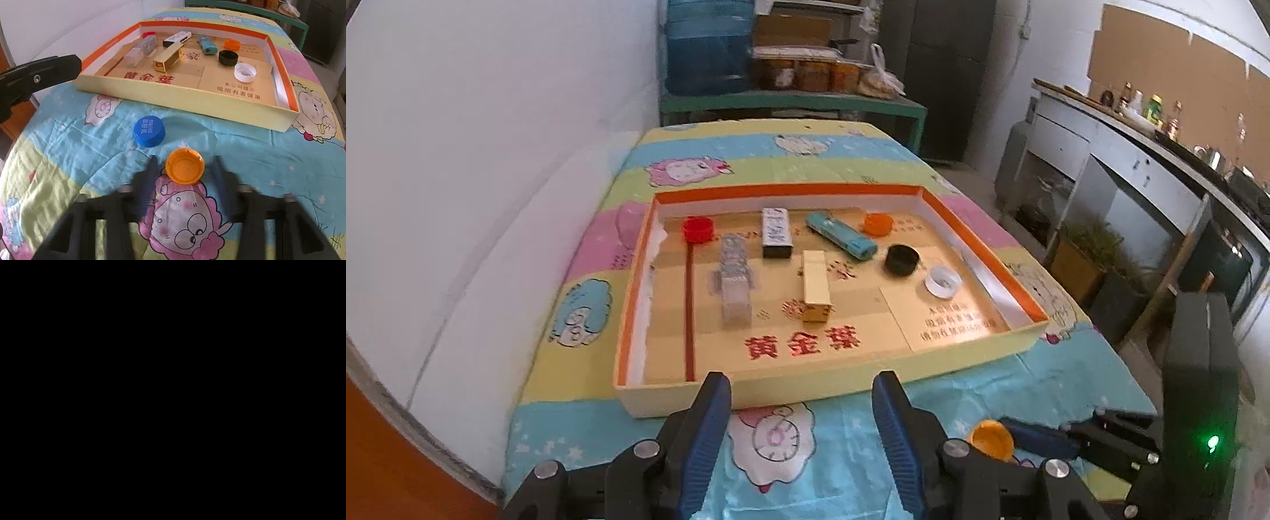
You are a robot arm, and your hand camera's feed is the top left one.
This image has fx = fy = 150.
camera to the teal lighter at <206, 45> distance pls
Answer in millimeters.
Estimated at 231 mm.
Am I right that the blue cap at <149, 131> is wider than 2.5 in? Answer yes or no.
No.
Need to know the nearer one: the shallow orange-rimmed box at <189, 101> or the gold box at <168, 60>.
The shallow orange-rimmed box is closer to the camera.
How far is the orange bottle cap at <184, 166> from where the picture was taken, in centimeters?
Close to 11.9 cm.
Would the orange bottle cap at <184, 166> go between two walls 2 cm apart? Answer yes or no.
No.
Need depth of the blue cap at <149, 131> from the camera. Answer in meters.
Estimated at 0.134 m.
